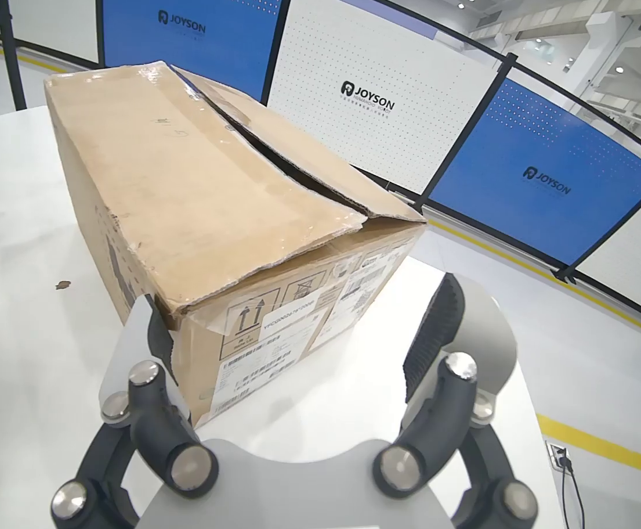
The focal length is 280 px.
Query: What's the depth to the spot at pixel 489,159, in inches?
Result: The camera is 86.8 inches from the spot at pixel 489,159.
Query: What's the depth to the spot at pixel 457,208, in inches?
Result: The camera is 98.2 inches from the spot at pixel 457,208.
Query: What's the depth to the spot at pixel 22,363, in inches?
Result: The camera is 8.3 inches from the spot at pixel 22,363.
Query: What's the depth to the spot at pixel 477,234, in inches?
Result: The camera is 98.7 inches from the spot at pixel 477,234.
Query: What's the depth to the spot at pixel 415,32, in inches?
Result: The camera is 72.4 inches from the spot at pixel 415,32.
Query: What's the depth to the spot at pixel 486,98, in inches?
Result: The camera is 77.5 inches from the spot at pixel 486,98.
